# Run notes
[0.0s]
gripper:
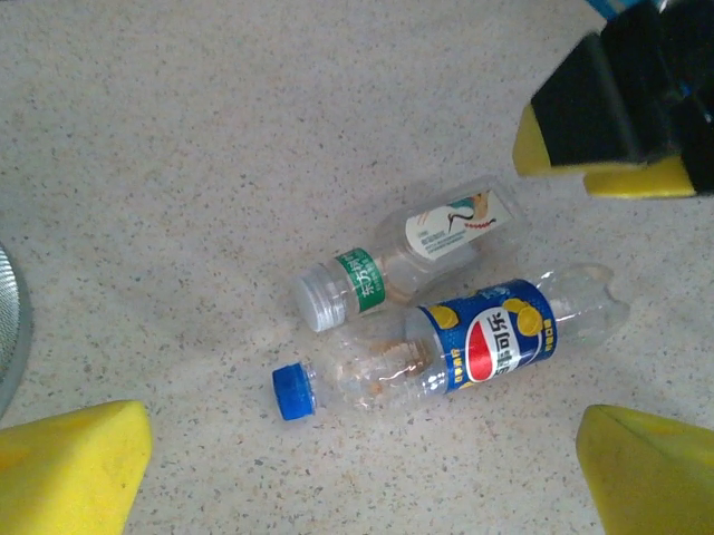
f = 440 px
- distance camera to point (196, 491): 24.2 centimeters
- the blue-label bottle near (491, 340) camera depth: 25.3 centimeters
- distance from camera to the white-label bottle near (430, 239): 27.3 centimeters
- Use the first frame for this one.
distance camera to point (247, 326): 28.8 centimeters
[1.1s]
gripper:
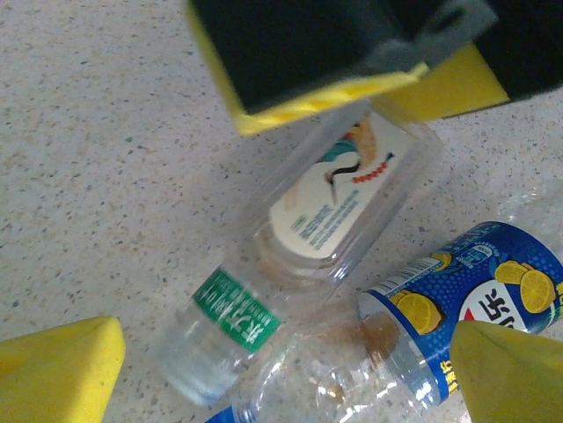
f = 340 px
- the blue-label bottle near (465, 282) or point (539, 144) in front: the blue-label bottle near (465, 282)
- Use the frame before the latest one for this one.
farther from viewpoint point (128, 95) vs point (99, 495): point (128, 95)
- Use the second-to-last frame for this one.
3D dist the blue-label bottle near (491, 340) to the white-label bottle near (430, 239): 7.1 centimeters
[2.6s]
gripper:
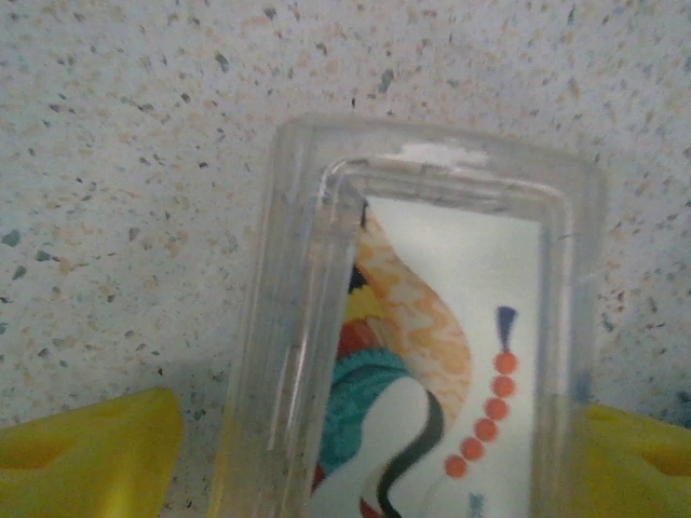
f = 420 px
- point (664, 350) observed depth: 12.4 centimeters
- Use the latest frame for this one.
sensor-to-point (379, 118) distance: 12.0 centimeters
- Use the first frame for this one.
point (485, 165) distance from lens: 38.9 centimeters
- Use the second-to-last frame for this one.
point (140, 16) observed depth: 24.8 centimeters
